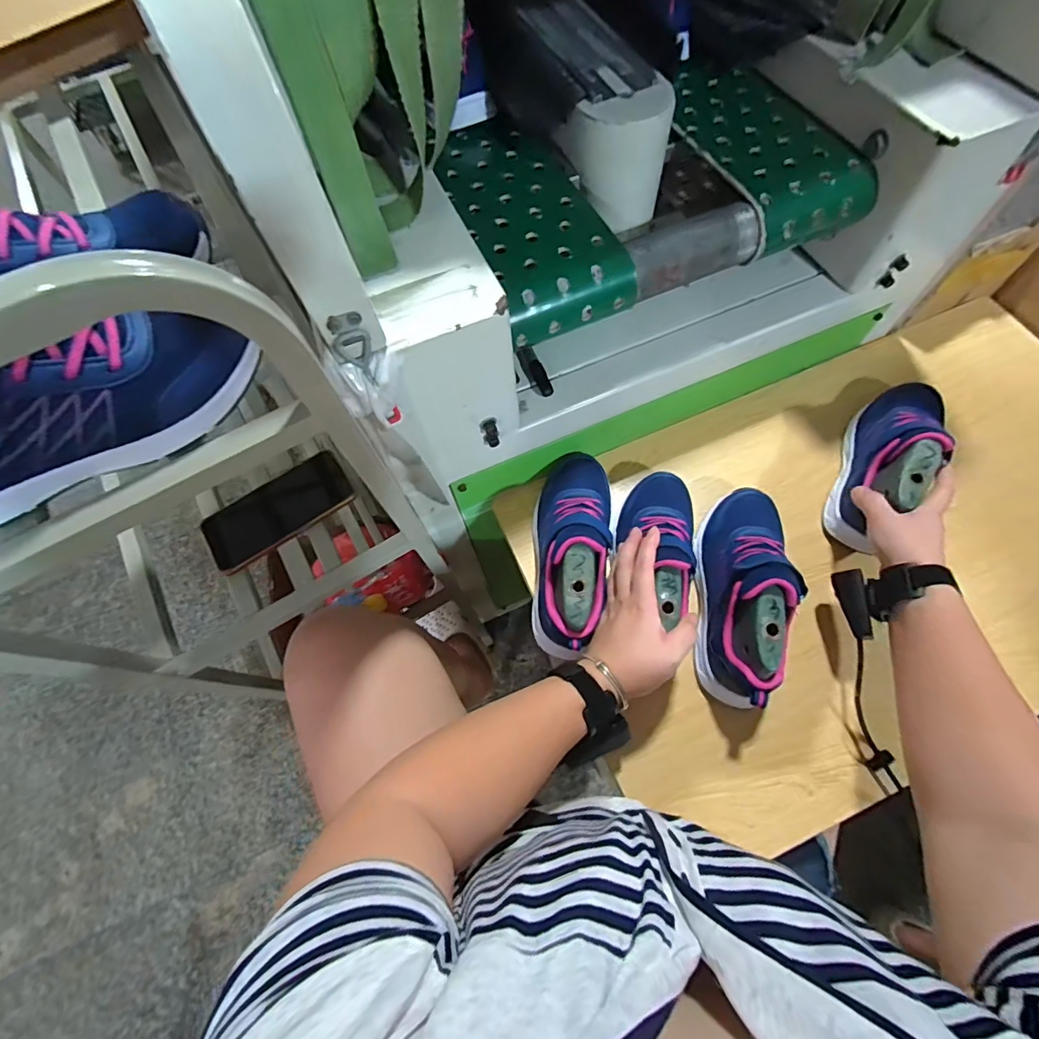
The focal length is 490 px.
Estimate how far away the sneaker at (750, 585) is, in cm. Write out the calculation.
Edges: (750, 488), (750, 709)
True size across the line of sight ≈ 23.7 cm
Size in the image = 709 - 488 = 221 px
Depth = focal length × true size / size in the image = 490 × 23.7 / 221 = 52.5 cm
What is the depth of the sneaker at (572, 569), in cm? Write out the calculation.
Edges: (573, 454), (570, 660)
True size across the line of sight ≈ 23.1 cm
Size in the image = √((573 - 570)² + (660 - 454)²) = 206 px
Depth = focal length × true size / size in the image = 490 × 23.1 / 206 = 54.9 cm
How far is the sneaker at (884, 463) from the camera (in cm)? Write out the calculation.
Edges: (933, 387), (833, 540)
True size across the line of sight ≈ 21.7 cm
Size in the image = √((933 - 833)² + (540 - 387)²) = 183 px
Depth = focal length × true size / size in the image = 490 × 21.7 / 183 = 58.1 cm
